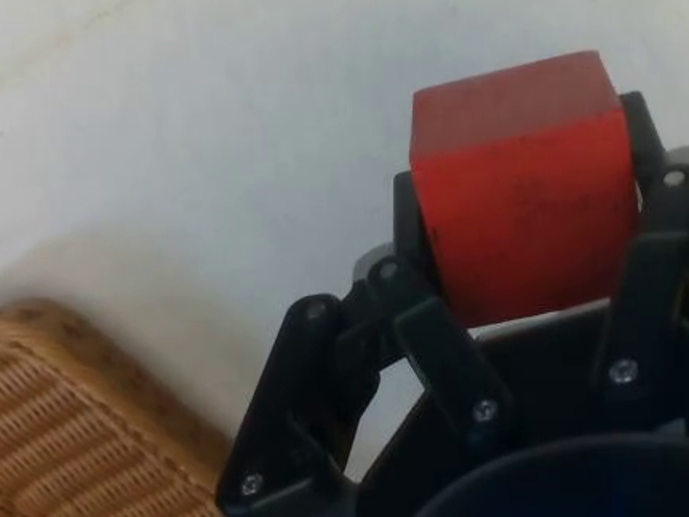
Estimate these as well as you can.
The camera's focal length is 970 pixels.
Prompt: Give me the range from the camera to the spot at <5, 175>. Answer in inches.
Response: 19.4 in.

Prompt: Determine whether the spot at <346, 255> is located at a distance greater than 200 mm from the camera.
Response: Yes.

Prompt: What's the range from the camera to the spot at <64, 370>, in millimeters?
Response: 483 mm.

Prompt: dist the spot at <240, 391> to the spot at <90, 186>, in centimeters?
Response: 15.0 cm.

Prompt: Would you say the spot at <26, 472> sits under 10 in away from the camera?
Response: No.

